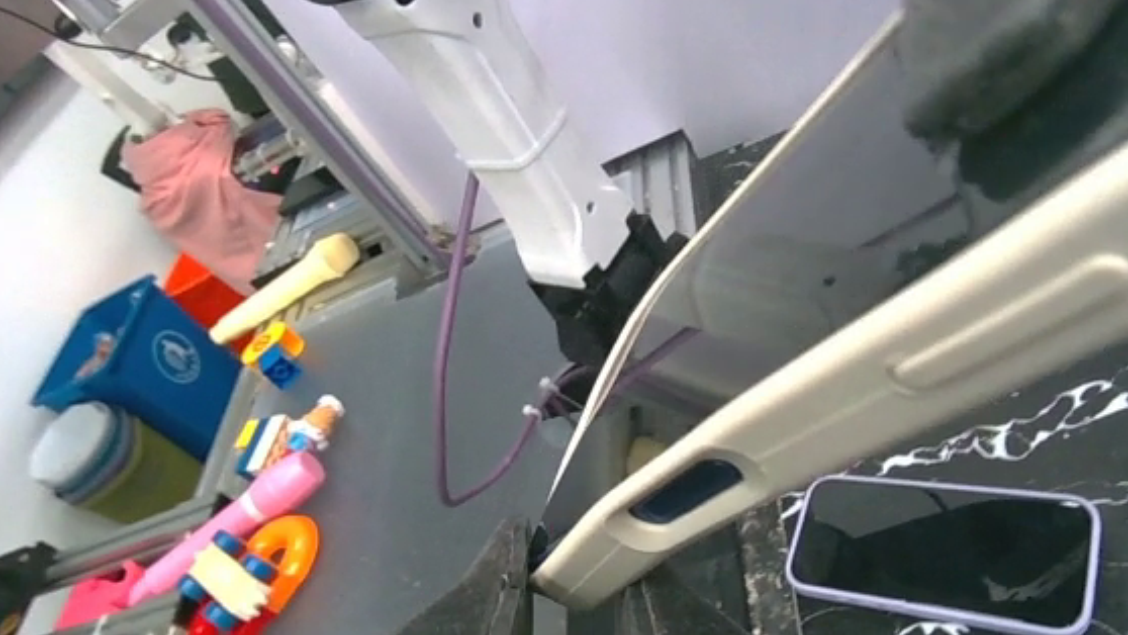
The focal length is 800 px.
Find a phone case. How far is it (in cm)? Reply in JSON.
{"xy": [930, 611], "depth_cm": 40.7}
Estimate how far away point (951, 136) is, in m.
0.06
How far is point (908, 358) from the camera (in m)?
0.06
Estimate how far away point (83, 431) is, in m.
2.06
